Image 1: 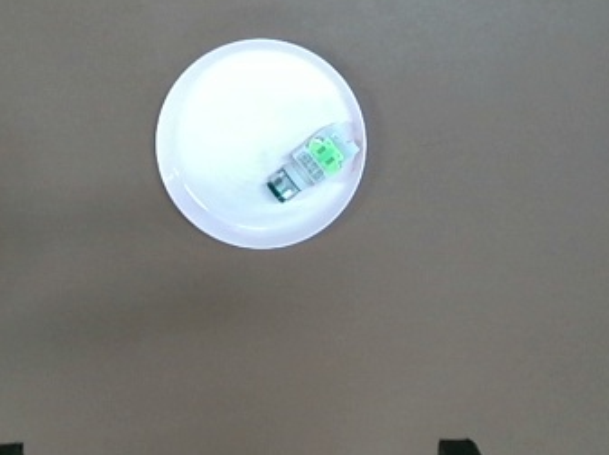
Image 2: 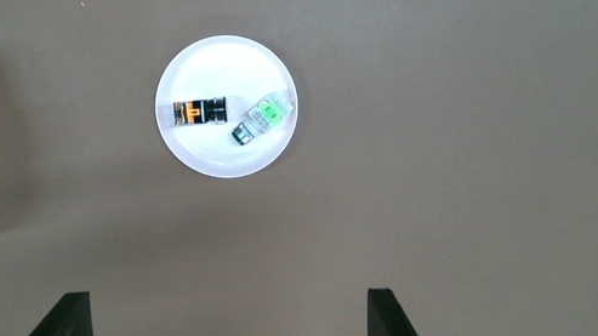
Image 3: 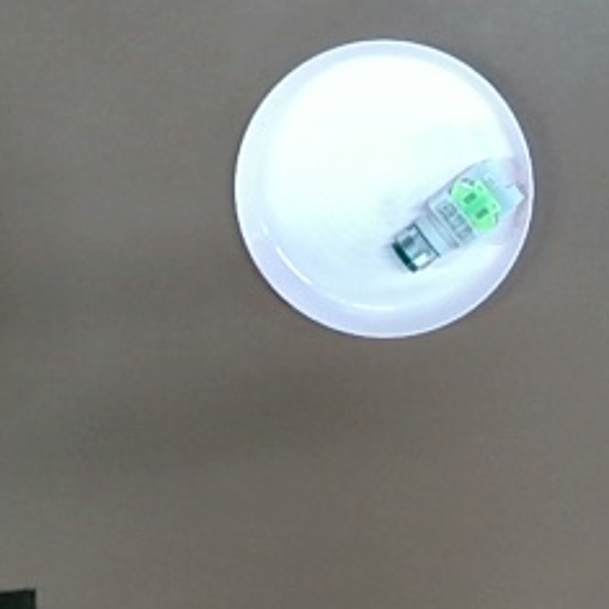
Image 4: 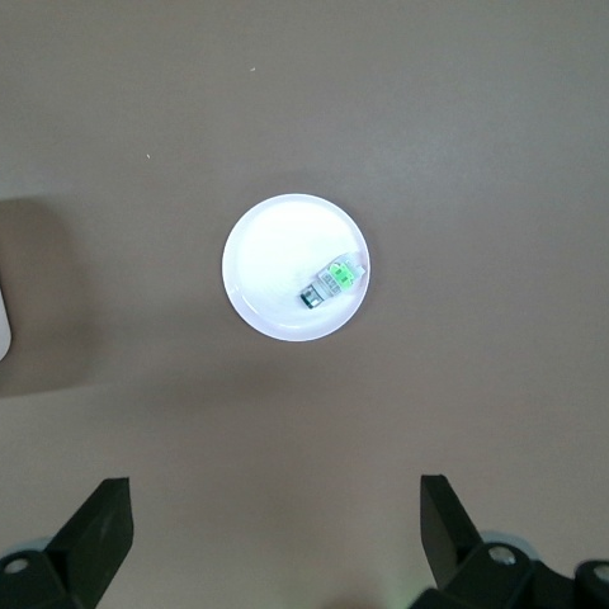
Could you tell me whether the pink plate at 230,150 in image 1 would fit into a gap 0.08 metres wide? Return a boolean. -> false
